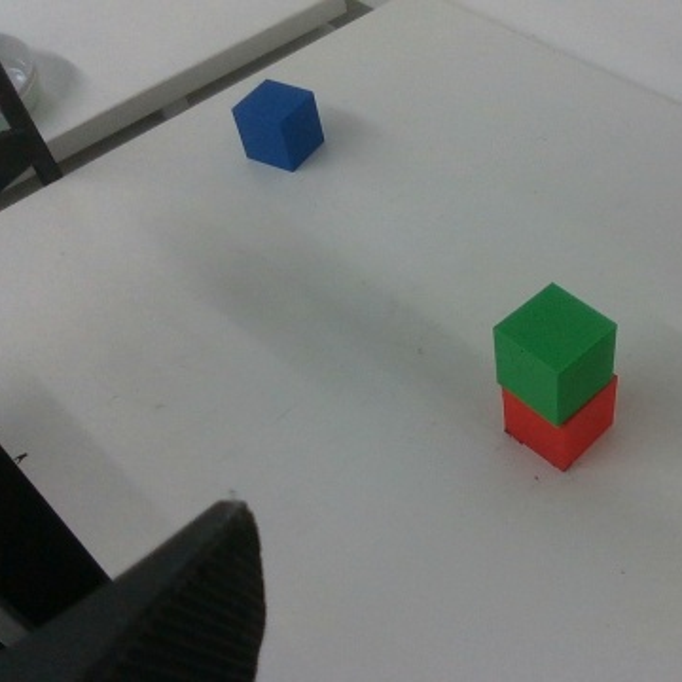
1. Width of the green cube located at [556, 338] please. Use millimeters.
Approx. 68 mm
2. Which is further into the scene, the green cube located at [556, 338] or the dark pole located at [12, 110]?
The dark pole
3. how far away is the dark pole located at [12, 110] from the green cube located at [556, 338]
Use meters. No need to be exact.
Approx. 0.50 m
